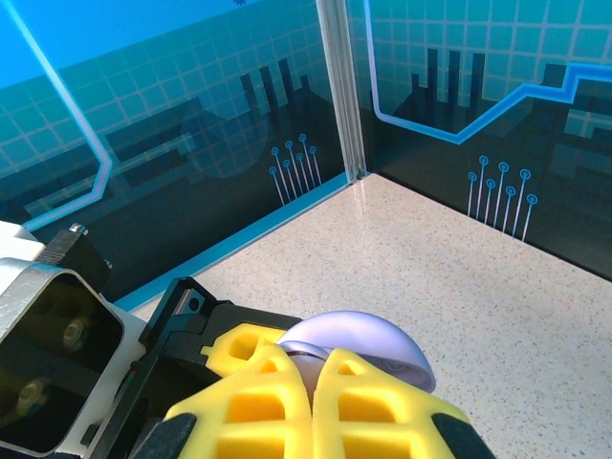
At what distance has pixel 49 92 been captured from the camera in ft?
1.823

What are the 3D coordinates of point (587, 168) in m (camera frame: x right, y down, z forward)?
(0.381, -0.088, 0.503)

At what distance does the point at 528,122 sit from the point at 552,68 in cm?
8.0

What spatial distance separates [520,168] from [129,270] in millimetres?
733

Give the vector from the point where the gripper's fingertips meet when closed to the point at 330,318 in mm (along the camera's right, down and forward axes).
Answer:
(6, -9, 19)

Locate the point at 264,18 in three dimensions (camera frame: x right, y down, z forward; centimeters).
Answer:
(-7.9, -39.5, 68.3)

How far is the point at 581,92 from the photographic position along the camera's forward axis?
0.465 m

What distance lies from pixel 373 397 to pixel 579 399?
50.5cm

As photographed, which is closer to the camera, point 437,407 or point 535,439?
point 437,407

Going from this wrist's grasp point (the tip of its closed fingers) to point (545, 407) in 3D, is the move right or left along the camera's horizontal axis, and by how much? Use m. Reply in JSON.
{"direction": "right", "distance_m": 0.279}

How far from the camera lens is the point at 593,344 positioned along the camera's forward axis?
48.1cm

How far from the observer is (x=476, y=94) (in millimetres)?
588

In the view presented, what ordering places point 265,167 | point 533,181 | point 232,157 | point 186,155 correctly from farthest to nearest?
1. point 265,167
2. point 232,157
3. point 186,155
4. point 533,181

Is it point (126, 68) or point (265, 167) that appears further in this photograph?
point (265, 167)

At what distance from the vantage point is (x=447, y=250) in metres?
0.662

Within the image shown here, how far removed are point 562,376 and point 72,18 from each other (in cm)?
82.1

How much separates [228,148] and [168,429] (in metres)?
0.738

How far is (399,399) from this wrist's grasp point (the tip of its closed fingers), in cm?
3.0

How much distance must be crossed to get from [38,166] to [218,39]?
365 mm

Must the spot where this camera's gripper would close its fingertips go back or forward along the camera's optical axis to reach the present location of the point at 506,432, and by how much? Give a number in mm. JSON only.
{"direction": "forward", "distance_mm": 332}

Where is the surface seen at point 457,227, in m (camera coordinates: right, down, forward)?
(0.283, -0.012, 0.703)

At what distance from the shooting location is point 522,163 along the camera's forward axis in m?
0.579

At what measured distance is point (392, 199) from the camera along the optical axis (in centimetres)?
81.1

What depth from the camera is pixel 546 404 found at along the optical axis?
43.9 centimetres

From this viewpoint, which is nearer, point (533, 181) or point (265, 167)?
point (533, 181)

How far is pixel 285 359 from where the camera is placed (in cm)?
8.5

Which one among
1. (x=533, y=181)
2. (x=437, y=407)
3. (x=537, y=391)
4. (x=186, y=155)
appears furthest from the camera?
(x=186, y=155)
